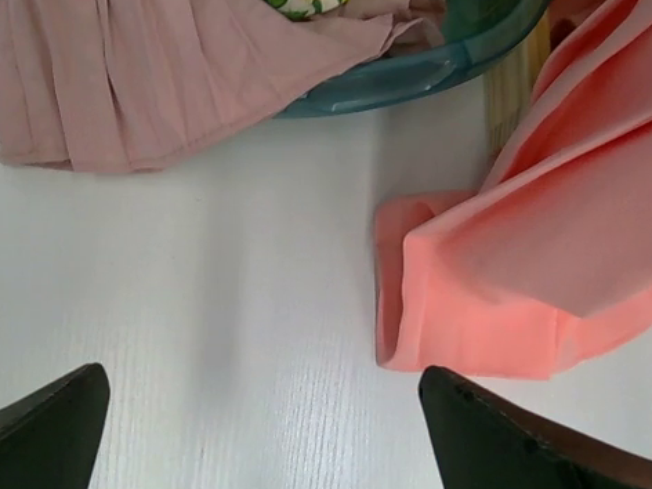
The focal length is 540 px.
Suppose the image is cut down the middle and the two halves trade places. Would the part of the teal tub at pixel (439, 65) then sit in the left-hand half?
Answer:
Yes
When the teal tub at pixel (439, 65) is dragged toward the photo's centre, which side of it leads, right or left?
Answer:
Left
